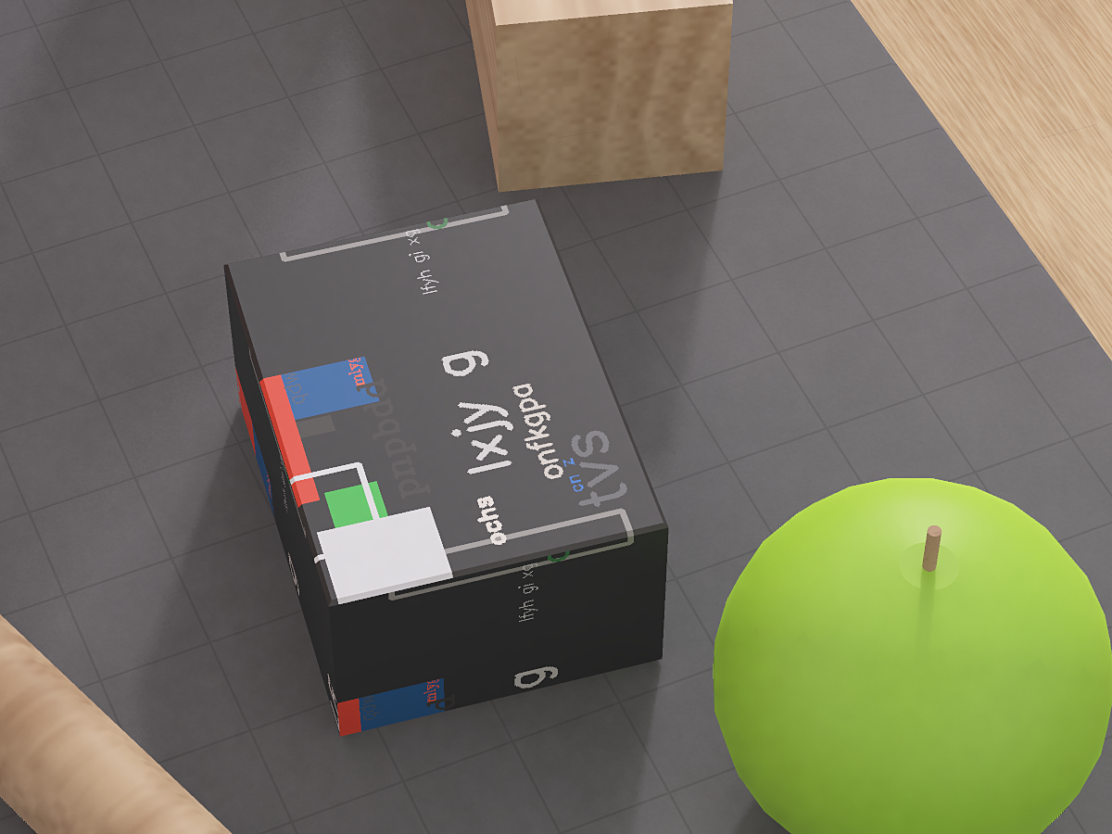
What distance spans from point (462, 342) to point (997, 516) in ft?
0.38

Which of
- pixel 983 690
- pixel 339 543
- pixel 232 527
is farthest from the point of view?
pixel 232 527

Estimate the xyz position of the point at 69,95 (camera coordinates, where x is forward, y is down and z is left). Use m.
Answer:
(0.736, -0.074, 0.112)

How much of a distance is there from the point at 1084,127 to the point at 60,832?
1.53 metres

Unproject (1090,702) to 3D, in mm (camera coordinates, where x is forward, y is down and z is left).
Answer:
(571, 51, -95)

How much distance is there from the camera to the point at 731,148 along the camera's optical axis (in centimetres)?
72.6

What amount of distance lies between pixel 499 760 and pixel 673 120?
0.531 ft

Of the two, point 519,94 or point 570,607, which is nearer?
point 570,607

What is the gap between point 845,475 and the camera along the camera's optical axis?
0.67 metres

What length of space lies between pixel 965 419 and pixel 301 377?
14.5 cm

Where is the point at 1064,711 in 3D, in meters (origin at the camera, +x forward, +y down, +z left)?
(0.565, 0.052, -0.090)

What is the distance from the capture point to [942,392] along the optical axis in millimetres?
680

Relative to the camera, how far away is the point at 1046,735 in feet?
1.85

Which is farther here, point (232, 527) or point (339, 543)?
point (232, 527)

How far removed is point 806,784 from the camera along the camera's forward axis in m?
0.57

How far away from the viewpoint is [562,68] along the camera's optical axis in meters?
0.69

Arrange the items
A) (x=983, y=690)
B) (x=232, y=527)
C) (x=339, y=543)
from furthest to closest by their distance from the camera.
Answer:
(x=232, y=527)
(x=339, y=543)
(x=983, y=690)

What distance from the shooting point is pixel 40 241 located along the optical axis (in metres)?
0.71

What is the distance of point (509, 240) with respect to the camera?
0.65 metres

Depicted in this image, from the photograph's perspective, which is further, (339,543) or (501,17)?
(501,17)

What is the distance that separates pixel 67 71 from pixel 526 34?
123mm

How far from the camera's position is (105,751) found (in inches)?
23.31

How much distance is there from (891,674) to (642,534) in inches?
2.56
